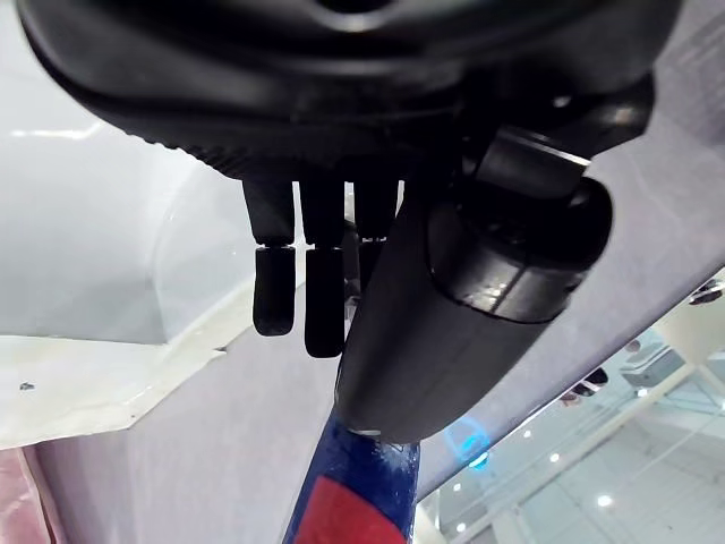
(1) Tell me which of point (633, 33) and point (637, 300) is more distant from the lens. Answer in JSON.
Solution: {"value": "point (637, 300)"}
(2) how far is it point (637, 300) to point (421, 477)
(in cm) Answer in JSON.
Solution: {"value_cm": 33.4}
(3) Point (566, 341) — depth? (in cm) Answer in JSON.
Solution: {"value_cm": 41.6}
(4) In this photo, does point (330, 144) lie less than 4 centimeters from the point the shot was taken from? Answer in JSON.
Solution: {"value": false}
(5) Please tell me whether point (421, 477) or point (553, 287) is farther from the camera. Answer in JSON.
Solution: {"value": "point (421, 477)"}
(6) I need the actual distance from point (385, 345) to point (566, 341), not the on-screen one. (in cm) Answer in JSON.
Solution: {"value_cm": 42.2}
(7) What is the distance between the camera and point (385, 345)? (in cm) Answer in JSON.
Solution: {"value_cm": 6.6}
